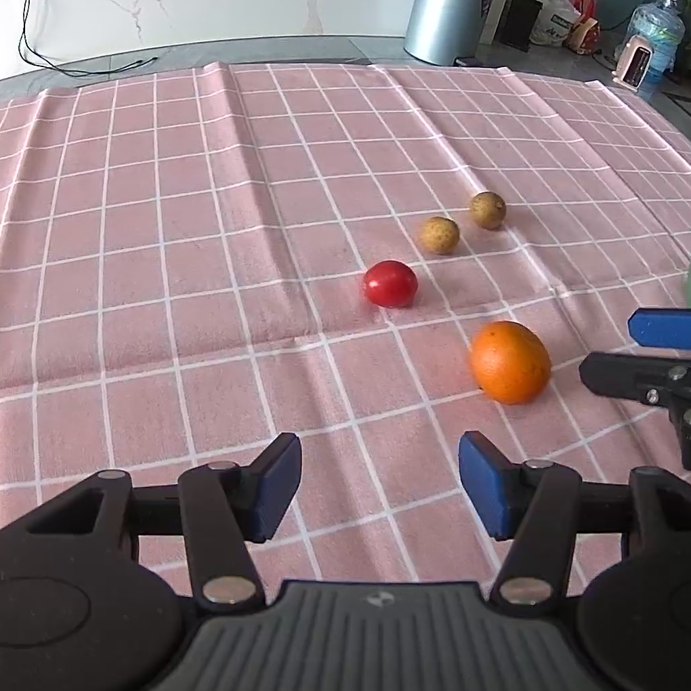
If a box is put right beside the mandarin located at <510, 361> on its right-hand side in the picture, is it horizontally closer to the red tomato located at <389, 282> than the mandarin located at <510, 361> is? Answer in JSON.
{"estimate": "no"}
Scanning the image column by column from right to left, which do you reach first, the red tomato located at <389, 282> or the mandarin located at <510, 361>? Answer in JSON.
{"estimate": "the mandarin"}
